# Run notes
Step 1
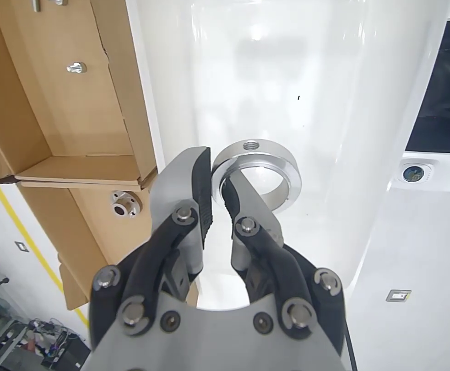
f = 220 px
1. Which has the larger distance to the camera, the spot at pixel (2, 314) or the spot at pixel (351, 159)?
The spot at pixel (2, 314).
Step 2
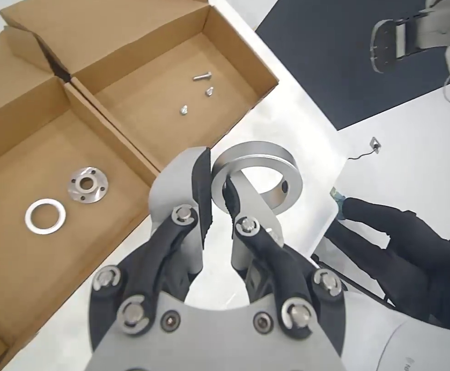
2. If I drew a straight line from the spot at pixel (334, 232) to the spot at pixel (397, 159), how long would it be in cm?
~137.4 cm.
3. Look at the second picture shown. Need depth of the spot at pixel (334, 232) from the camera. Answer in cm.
~127.8 cm.
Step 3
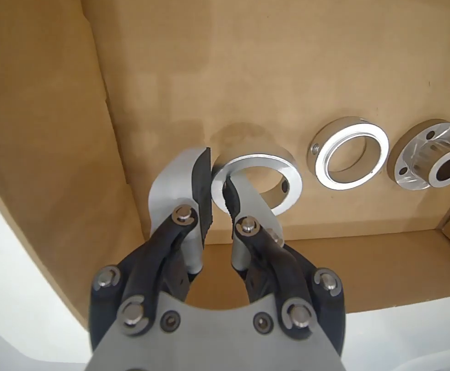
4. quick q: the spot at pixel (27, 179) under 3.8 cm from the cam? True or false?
False.
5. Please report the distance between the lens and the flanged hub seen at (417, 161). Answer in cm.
~15.2 cm.
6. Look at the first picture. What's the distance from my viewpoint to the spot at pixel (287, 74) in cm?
~22.3 cm.
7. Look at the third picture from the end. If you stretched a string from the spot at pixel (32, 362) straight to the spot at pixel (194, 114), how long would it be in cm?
~441.0 cm.
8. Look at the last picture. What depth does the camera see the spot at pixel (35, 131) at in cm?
~8.1 cm.
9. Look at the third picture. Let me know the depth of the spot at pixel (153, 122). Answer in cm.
~13.0 cm.
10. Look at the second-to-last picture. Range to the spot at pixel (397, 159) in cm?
~205.2 cm.
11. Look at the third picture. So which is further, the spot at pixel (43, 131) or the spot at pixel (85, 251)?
The spot at pixel (85, 251).
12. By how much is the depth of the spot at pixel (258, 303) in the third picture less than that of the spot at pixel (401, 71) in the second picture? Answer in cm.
80.6 cm.
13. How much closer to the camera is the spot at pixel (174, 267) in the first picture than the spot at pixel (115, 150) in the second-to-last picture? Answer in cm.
26.4 cm.
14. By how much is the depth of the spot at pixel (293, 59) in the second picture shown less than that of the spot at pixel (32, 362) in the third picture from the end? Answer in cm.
164.4 cm.
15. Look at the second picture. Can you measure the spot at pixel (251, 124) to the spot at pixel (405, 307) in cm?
~116.0 cm.
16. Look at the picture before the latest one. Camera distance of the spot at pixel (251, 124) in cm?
~48.5 cm.
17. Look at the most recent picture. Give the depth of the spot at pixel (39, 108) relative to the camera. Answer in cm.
~8.0 cm.
